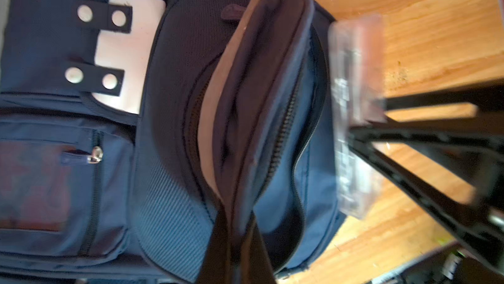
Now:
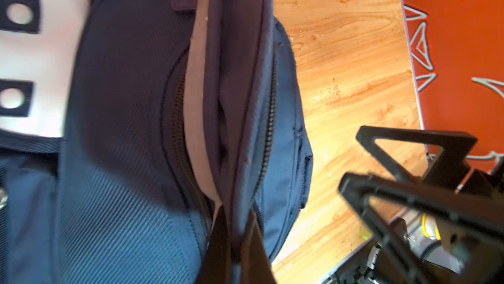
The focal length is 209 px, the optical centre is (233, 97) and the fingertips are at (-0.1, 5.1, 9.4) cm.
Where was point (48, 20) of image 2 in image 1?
[135, 23]
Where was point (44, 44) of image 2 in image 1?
[132, 41]
